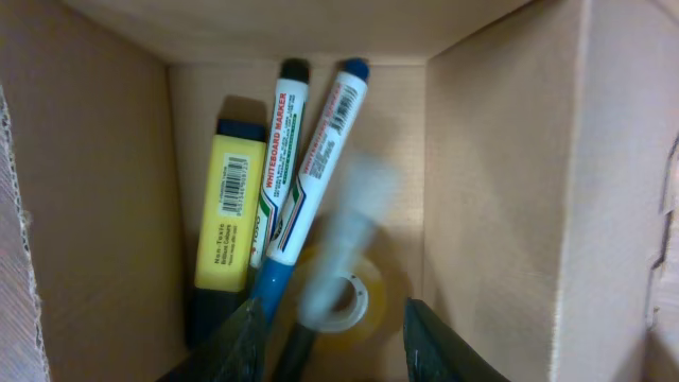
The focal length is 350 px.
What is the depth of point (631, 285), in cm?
14.2
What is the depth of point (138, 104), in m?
0.13
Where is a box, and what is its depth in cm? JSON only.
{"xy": [520, 115], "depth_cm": 10.9}
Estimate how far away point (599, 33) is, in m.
0.09
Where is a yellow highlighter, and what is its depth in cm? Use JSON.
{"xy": [239, 146], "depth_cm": 16.1}
